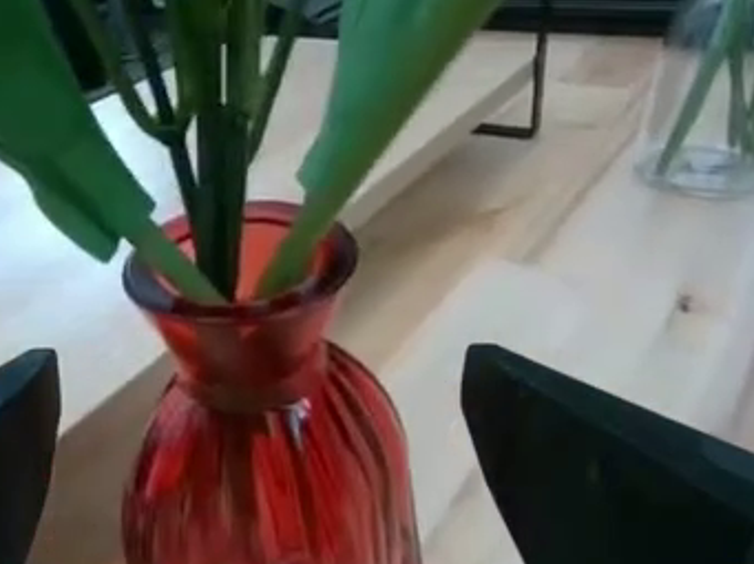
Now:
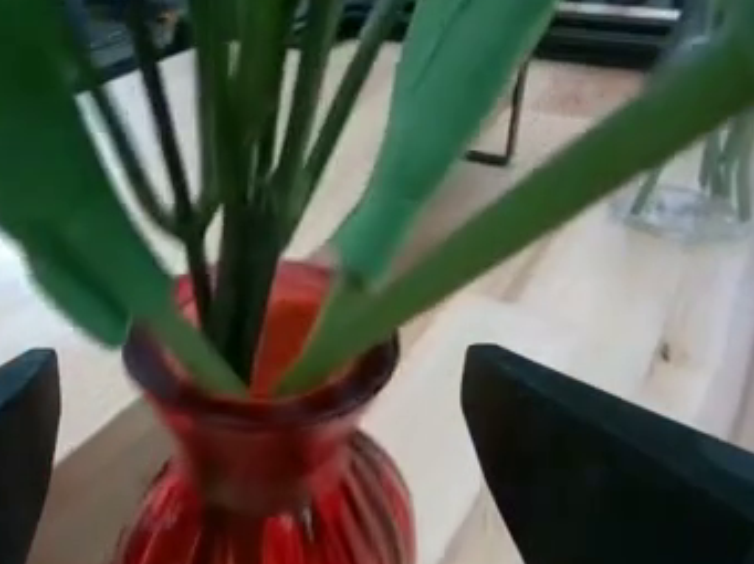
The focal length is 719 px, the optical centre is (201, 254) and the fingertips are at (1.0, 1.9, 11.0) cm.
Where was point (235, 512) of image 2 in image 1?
[228, 412]
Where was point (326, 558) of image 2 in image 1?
[310, 453]
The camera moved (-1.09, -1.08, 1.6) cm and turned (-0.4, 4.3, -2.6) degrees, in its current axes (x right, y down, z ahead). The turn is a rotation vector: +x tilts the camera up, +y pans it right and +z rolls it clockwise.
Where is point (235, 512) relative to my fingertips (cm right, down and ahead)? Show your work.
In image 1: (228, 412)
Lens distortion: small
Without the rotation = (228, 412) rotated by (0.4, -4.3, 2.6) degrees = (167, 407)
Disparity in y = 407 - 512 = -105 px
Pixels from centre = 407 - 254 = 153 px
Depth = (focal length * move down - pixels from centre * move ahead) / disparity = (719 * (-1.08) - 153 * 1.6) / (-105) = (-776.52 - 244.8) / (-105) = -1021.32 / (-105) = 9.7 cm
Right of the camera = (x - centre x) * depth / focal length = (235 - 201) * 9.7 / 719 = 0.5 cm
Down from the camera = (y - centre y) * depth / focal length = (512 - 254) * 9.7 / 719 = 3.5 cm
Offset = (right, down, depth) - fingertips = (0.5, 3.5, 9.7) - (1.0, 1.9, 11.0) = (-0.5, 1.6, -1.3) cm
Between the fingers? maybe
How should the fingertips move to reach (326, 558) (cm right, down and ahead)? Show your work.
In image 1: (310, 453)
Lens distortion: small
Without the rotation = (310, 453) rotated by (0.4, -4.3, 2.6) degrees = (246, 450)
Disparity in y = 450 - 558 = -108 px
Pixels from centre = 450 - 254 = 196 px
Depth = (focal length * move down - pixels from centre * move ahead) / disparity = (719 * (-1.08) - 196 * 1.6) / (-108) = (-776.52 - 313.6) / (-108) = -1090.12 / (-108) = 10.1 cm
Right of the camera = (x - centre x) * depth / focal length = (326 - 201) * 10.1 / 719 = 1.8 cm
Down from the camera = (y - centre y) * depth / focal length = (558 - 254) * 10.1 / 719 = 4.3 cm
Offset = (right, down, depth) - fingertips = (1.8, 4.3, 10.1) - (1.0, 1.9, 11.0) = (0.8, 2.4, -0.9) cm
Between the fingers? no
